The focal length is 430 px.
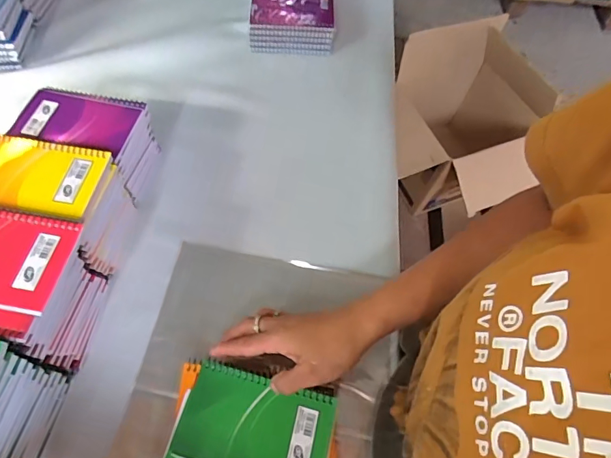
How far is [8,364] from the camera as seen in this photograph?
327 mm

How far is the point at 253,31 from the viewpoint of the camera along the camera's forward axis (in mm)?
645

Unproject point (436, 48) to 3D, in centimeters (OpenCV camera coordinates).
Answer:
(33.9, -47.3, 110.5)

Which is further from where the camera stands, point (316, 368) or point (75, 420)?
point (75, 420)

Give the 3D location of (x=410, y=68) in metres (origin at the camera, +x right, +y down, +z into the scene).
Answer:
(0.282, -0.437, 1.149)

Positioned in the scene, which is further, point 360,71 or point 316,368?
point 360,71

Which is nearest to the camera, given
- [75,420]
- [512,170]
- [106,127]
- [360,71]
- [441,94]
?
[75,420]

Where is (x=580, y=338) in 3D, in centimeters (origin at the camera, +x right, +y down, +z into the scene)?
(12.7, 5.0, 20.9)

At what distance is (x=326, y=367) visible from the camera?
14.45 inches

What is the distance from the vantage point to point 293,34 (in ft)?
2.128

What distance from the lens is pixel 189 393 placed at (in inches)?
15.80

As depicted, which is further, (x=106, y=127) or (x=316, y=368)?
(x=106, y=127)

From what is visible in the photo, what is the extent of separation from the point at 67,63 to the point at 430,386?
2.173 feet

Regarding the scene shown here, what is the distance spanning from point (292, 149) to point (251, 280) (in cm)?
20.2

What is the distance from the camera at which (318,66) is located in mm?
674

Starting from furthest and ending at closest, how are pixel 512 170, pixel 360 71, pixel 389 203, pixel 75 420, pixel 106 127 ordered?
1. pixel 512 170
2. pixel 360 71
3. pixel 389 203
4. pixel 106 127
5. pixel 75 420

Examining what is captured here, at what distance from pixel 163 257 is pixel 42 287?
0.165 m

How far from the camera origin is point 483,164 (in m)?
1.037

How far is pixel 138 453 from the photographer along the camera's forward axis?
1.364ft

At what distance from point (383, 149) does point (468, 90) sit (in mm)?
836

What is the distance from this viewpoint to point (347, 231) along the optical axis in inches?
21.38

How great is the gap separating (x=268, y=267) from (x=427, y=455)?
0.271m

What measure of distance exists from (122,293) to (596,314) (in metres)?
0.434
